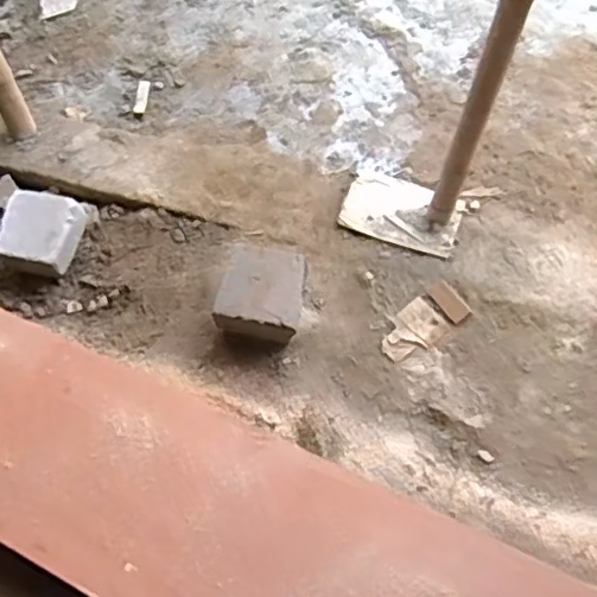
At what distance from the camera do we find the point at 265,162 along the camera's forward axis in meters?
1.88

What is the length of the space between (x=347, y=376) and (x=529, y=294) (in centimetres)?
49.1

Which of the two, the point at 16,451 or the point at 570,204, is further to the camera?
the point at 570,204

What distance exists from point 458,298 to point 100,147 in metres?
1.08

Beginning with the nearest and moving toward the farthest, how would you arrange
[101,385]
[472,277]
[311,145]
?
[101,385], [472,277], [311,145]

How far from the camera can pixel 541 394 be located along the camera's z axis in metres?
1.54

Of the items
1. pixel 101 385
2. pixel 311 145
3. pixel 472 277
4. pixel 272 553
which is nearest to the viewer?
pixel 272 553

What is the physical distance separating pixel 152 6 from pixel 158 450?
1.59 m

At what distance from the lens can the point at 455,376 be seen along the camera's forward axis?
1559 mm

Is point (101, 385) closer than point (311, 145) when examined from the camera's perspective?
Yes

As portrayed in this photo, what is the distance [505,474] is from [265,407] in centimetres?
52.8

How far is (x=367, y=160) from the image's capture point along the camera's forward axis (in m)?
1.89

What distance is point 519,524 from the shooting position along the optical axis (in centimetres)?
139.7

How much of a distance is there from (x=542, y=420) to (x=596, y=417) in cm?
11.5

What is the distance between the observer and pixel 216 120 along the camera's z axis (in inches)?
77.46

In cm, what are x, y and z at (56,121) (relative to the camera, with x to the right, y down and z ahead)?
(-72.7, -53.3, 196.7)

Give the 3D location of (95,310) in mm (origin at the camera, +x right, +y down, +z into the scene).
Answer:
(-519, 26, 1708)

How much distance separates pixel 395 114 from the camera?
196.3 cm

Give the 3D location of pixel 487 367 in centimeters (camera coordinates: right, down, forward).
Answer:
(42.6, 15.2, 157.8)

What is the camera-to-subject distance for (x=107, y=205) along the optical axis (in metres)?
1.84

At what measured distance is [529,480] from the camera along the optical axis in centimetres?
146.8

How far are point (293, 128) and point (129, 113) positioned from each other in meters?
0.50

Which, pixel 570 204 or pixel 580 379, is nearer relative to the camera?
pixel 580 379
